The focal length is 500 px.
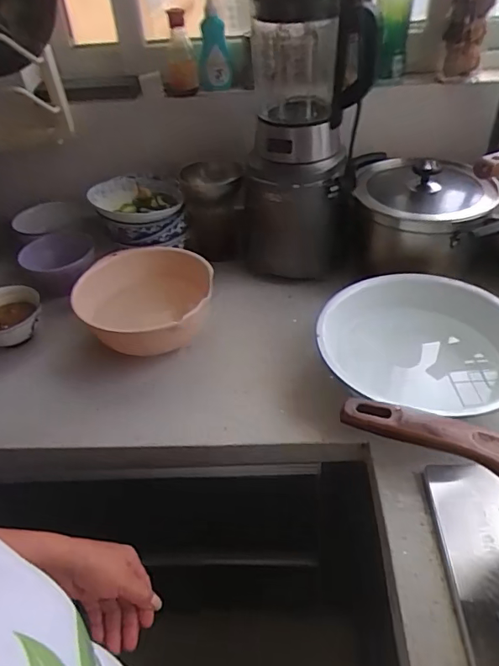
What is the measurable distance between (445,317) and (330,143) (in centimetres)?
34.1

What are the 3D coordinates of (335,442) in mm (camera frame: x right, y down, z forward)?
(114, 146, 666)

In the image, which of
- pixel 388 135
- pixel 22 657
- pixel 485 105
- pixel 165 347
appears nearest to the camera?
pixel 22 657

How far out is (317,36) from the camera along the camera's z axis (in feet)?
2.351

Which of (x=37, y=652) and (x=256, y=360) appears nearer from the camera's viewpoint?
(x=37, y=652)

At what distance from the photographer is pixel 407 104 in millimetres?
970

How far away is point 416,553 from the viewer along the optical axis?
0.552 meters

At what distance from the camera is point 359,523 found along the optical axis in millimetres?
862

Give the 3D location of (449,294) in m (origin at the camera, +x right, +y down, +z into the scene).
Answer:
(0.308, -0.059, 0.771)

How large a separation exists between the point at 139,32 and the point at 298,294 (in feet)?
1.813

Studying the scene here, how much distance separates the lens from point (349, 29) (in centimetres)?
76.1

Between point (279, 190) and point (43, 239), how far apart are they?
0.446m

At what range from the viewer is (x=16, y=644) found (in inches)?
9.43

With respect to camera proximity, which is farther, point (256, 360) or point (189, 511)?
point (189, 511)

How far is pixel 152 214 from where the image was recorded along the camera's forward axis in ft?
2.879

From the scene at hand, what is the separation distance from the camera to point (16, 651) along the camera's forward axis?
0.776 feet

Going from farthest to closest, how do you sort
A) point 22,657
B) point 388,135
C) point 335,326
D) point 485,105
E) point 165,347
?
point 388,135 > point 485,105 > point 335,326 > point 165,347 > point 22,657

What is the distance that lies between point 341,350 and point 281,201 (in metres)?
0.282

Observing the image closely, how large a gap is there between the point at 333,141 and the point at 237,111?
0.563 ft

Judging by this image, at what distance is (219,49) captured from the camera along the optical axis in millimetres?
887

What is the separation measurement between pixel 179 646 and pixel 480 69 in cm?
132.1

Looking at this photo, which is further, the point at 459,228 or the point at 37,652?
the point at 459,228

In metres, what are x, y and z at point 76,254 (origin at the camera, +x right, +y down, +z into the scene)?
(-0.314, -0.143, 0.913)
